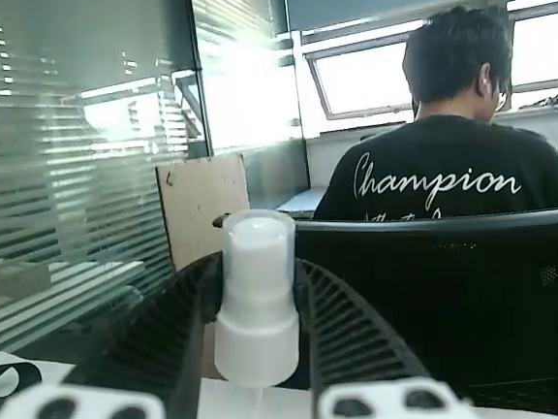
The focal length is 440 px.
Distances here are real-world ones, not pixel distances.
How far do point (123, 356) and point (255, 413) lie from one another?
17.29 inches

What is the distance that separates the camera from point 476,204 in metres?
0.656

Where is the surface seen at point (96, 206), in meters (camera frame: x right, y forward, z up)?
(-0.445, 1.064, 0.008)

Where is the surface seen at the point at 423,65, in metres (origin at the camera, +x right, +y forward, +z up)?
(0.263, 0.793, 0.261)

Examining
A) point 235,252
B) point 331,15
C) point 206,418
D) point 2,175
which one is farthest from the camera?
point 331,15

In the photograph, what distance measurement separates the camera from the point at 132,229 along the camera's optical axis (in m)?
1.154

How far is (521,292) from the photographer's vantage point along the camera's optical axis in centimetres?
50.6

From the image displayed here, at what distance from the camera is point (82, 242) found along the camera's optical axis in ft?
3.357

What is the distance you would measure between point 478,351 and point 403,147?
338 millimetres

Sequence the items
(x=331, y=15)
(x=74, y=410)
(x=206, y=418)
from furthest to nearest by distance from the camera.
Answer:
(x=331, y=15) → (x=206, y=418) → (x=74, y=410)

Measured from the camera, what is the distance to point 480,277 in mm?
511

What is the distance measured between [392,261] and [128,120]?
890 mm

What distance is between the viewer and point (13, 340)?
0.860m

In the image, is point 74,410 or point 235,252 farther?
point 235,252

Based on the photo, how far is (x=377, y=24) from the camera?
200.6 centimetres

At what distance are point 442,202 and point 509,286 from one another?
0.631ft

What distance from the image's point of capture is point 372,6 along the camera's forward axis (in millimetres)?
1995

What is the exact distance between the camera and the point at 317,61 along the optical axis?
7.127 feet

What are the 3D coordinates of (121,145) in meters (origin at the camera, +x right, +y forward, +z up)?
(-0.414, 1.146, 0.167)

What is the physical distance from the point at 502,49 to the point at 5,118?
0.965 m

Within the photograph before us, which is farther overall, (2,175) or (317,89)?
(317,89)

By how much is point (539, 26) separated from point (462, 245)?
1.785m

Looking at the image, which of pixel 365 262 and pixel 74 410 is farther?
pixel 365 262
